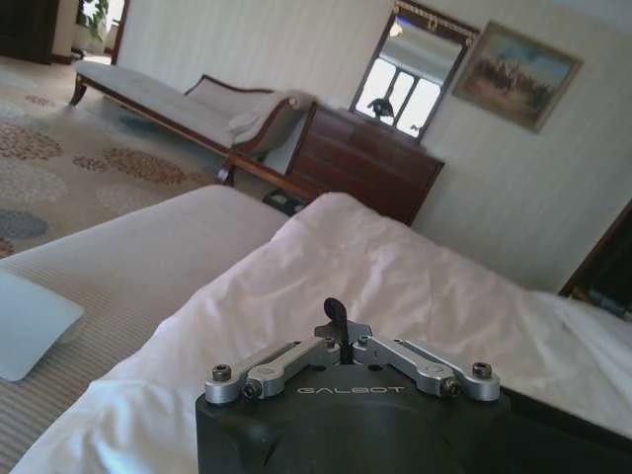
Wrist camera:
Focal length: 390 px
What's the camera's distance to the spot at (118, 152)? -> 2.68 m
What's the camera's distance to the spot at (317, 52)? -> 3.32 m
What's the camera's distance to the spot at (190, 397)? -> 0.47 m
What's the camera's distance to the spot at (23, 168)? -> 1.99 m
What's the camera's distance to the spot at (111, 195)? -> 2.15 m
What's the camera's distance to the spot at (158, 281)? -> 0.96 m
